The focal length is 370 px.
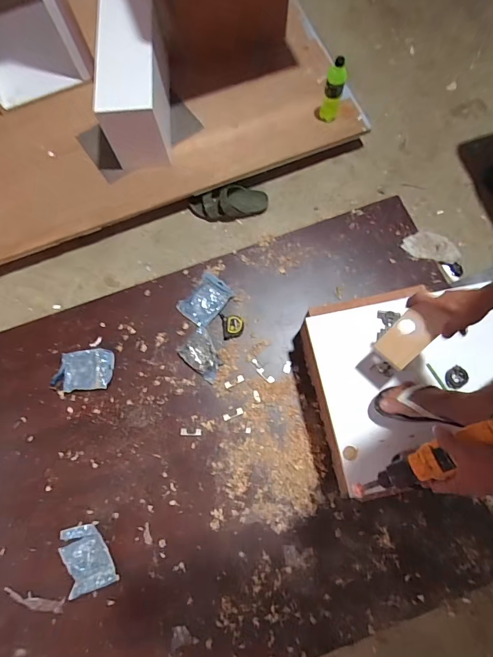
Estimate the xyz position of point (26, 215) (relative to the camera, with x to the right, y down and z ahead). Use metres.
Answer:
(-0.809, -0.417, 1.361)

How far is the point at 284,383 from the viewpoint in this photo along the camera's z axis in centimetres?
120.9

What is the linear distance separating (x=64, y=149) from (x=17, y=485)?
1.188m

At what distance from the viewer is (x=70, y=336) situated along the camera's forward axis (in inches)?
50.47

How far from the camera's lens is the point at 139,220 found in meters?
1.358

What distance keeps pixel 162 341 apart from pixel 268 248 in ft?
1.640

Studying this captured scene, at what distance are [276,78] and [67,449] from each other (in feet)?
4.912

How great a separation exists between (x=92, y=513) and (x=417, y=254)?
1.355m

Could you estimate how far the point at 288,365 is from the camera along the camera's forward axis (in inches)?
47.98

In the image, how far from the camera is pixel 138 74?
1.249m

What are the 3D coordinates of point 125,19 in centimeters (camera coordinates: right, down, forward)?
(-36.6, -93.3, 111.7)

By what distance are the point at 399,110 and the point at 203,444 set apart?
145.0cm

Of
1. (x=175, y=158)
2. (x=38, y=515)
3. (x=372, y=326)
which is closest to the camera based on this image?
(x=372, y=326)

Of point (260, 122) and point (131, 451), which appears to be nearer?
point (131, 451)

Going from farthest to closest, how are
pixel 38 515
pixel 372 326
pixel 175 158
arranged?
pixel 175 158 → pixel 38 515 → pixel 372 326

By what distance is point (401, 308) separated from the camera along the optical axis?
100.1 centimetres

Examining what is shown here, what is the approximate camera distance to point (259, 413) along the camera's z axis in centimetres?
118.5

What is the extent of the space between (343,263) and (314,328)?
400 mm

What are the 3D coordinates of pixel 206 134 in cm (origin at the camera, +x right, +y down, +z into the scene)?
(-14.6, -70.9, 135.5)

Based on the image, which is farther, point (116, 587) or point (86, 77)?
point (86, 77)

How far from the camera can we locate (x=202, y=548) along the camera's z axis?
3.599 feet

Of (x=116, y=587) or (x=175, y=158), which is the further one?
(x=175, y=158)

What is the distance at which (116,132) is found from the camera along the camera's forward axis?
1.193 metres
